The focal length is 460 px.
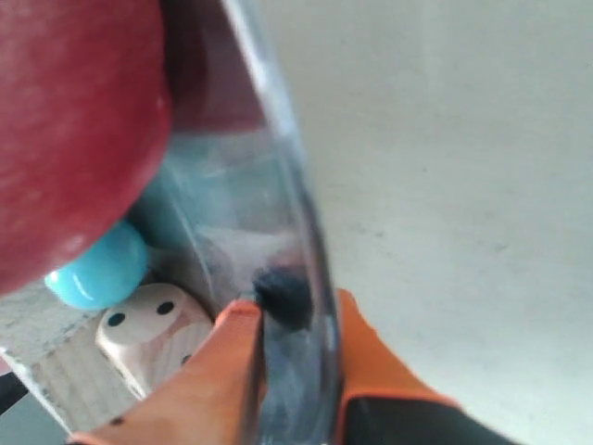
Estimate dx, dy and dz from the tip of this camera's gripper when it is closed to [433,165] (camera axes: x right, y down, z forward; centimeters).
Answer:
(4.7, -4.4, 3.3)

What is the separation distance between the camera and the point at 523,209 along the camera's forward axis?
14.2 cm

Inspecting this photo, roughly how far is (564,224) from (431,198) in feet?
0.132

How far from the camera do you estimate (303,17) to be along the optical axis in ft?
0.514

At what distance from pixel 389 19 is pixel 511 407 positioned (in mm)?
151

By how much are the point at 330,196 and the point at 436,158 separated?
4.9cm

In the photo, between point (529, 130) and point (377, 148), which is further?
point (377, 148)

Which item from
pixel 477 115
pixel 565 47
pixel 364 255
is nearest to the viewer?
pixel 565 47

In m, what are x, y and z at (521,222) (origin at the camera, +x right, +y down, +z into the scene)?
(0.071, 0.006, 0.144)

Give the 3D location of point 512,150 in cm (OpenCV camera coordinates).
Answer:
(6.4, -1.5, 13.6)

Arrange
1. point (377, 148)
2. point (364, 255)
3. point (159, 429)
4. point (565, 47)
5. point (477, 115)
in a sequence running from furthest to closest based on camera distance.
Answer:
point (364, 255) > point (377, 148) > point (477, 115) > point (565, 47) > point (159, 429)

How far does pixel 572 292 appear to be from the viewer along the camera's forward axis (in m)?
0.145

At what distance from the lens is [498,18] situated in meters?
0.122

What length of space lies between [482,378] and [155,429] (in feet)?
0.516

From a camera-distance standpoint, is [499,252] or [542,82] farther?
[499,252]

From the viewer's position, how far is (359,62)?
0.152 meters

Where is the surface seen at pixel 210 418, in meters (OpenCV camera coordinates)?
(-0.012, 0.030, 0.064)

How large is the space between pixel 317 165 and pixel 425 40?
0.210 feet

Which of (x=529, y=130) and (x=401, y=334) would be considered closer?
(x=529, y=130)

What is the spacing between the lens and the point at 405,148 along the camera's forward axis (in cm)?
15.6

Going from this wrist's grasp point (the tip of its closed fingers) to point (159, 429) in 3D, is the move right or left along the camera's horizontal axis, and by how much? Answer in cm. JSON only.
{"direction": "left", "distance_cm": 1.7}

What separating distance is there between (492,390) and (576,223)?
8.3cm

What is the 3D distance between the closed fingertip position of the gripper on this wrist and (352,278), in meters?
0.083

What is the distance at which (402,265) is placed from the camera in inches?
7.08

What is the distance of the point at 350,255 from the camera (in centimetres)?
19.4

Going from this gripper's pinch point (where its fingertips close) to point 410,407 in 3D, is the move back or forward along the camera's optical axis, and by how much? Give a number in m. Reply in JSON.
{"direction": "back", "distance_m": 0.052}

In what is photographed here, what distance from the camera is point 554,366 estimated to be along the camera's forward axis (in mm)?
160
